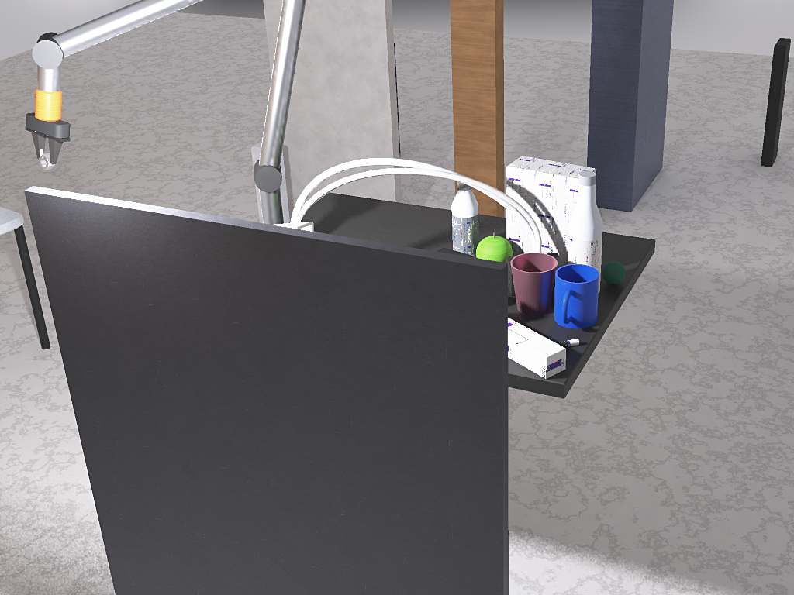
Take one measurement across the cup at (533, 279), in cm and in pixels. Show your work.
Actual size ≈ 11.5 cm
Opposite edges: (533, 252), (533, 314)
Size in the image = 314 − 252 = 62 px
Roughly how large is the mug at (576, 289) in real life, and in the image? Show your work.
Actual size ≈ 11.6 cm
Opposite edges: (576, 264), (576, 328)
Size in the image = 328 − 264 = 64 px
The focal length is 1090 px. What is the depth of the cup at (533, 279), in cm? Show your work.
Depth = focal length × actual size / size in the image = 1090 × 11.5 / 62 = 202.2 cm
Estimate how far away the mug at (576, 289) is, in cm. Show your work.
Depth = focal length × actual size / size in the image = 1090 × 11.6 / 64 = 197.6 cm
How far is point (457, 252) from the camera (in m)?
2.149
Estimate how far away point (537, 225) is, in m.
2.078
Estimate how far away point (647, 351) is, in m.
3.321
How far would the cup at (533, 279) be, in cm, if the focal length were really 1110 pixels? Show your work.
Depth = focal length × actual size / size in the image = 1110 × 11.5 / 62 = 205.9 cm
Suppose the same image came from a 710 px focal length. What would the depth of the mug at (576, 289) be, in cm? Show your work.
Depth = focal length × actual size / size in the image = 710 × 11.6 / 64 = 128.7 cm
